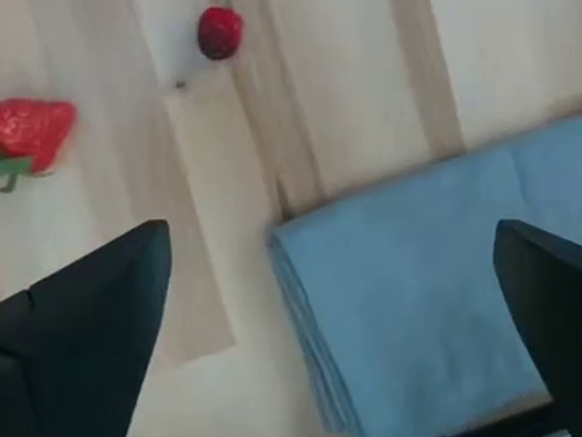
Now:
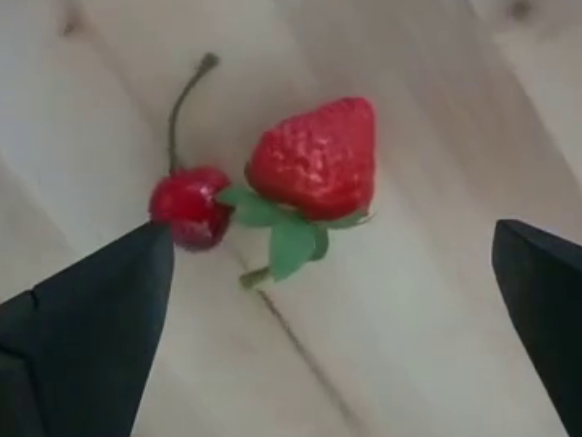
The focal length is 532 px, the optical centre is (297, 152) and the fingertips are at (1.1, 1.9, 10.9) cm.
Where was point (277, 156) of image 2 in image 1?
out of view
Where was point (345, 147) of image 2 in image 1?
[35, 122]
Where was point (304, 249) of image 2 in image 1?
out of view
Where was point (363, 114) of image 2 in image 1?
[61, 111]
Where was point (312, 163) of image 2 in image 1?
[9, 123]
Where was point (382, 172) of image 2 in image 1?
[71, 155]
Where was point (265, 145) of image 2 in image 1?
out of view
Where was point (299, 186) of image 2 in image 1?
out of view
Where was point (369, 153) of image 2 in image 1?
[57, 135]
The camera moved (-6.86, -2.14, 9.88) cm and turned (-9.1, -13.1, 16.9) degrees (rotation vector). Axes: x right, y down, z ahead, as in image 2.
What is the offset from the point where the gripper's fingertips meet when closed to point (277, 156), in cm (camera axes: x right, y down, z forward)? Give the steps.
Match in image 1: out of view, so can't triangulate
Estimated depth ~ 12.4 cm
Right of the camera = (x - centre x) * depth / focal length = (277 - 297) * 12.4 / 532 = -0.5 cm
Down from the camera = (y - centre y) * depth / focal length = (156 - 152) * 12.4 / 532 = 0.1 cm
From the fingertips = (right, down, depth) - fingertips = (-0.5, 0.1, 12.4) - (1.1, 1.9, 10.9) = (-1.6, -1.8, 1.5) cm
Would the fingertips close on that exact spot? no
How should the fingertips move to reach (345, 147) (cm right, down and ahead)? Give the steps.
Match in image 1: (35, 122)
Lens distortion: small
Without the rotation = (35, 122) rotated by (9.1, 13.1, -16.9) degrees = (160, 98)
Disparity in x = 160 - 345 = -185 px
Pixels from centre = 160 - 297 = -137 px
Depth = (focal length * move right - pixels from centre * move ahead) / disparity = (532 * (-6.86) - (-137) * 9.88) / (-185) = (-3649.52 - (-1353.56)) / (-185) = -2295.96 / (-185) = 12.4 cm
Right of the camera = (x - centre x) * depth / focal length = (345 - 297) * 12.4 / 532 = 1.1 cm
Down from the camera = (y - centre y) * depth / focal length = (147 - 152) * 12.4 / 532 = -0.1 cm
From the fingertips = (right, down, depth) - fingertips = (1.1, -0.1, 12.4) - (1.1, 1.9, 10.9) = (0.0, -2.0, 1.5) cm
Would the fingertips close on that exact spot? no
